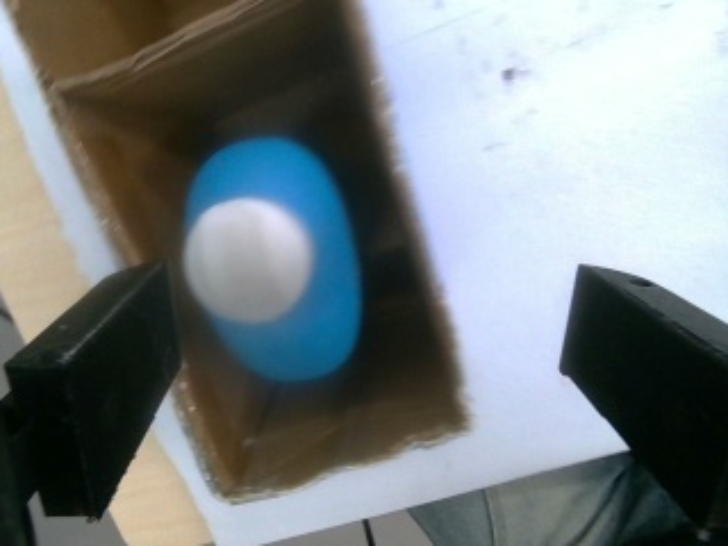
Camera distance of the point at (203, 460)? Answer in millimeters.
~171 mm
Tell me the distance between the point at (1, 160) and the point at (39, 51). Answer in millimeters.
~242 mm
What's the depth of the point at (563, 267) in this frame? Answer in millimeters.
~320 mm
Are the camera and the point at (362, 183) more than 100 mm apart?
yes
Is the point at (560, 315) in front of the point at (39, 51), as seen from the camera?
no
Camera-to-point at (667, 108) range? Answer in millimeters.
~301 mm
